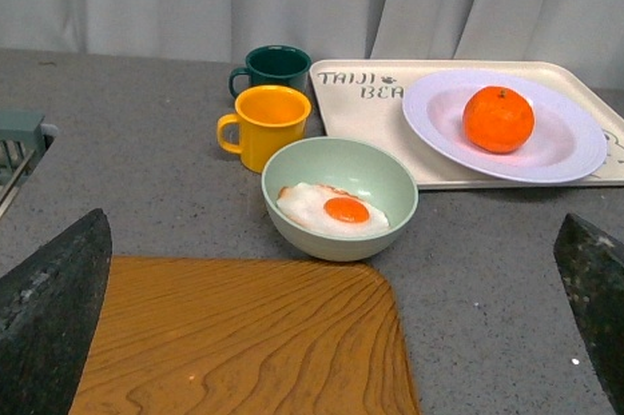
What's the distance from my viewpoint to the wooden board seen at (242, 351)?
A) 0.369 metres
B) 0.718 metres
A)
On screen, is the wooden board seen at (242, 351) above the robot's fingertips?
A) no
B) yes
A)
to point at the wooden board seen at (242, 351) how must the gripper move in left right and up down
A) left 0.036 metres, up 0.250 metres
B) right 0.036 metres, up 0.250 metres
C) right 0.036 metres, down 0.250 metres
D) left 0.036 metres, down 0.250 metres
D)
